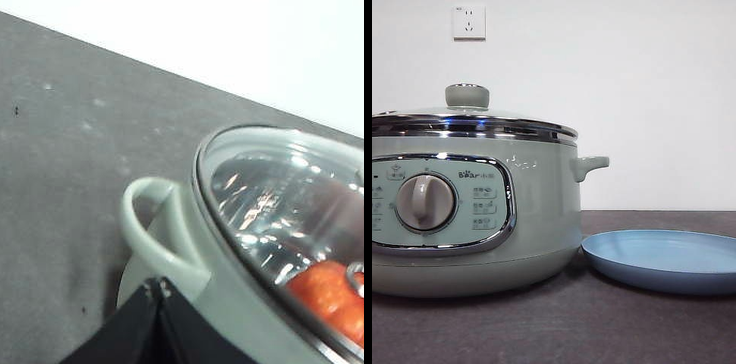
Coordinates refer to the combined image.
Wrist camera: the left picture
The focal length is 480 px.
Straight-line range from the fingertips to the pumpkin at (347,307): 19.2 cm.
